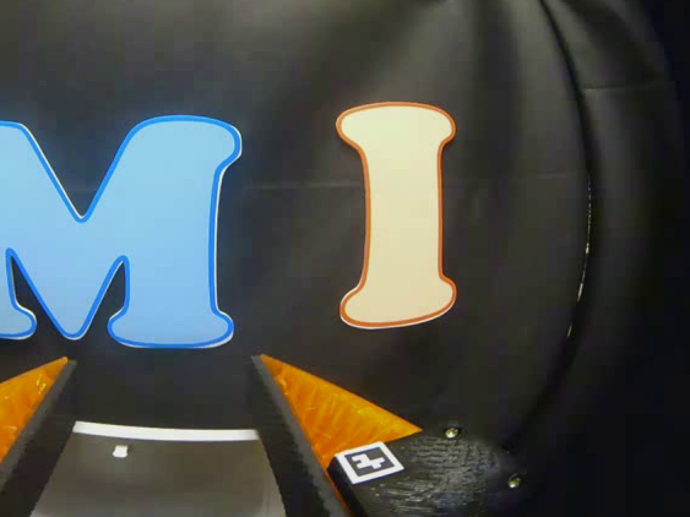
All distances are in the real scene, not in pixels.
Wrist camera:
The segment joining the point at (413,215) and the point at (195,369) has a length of 31.8 cm.
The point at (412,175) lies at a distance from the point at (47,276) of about 43.0 cm.
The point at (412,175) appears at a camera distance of 46.5 cm.
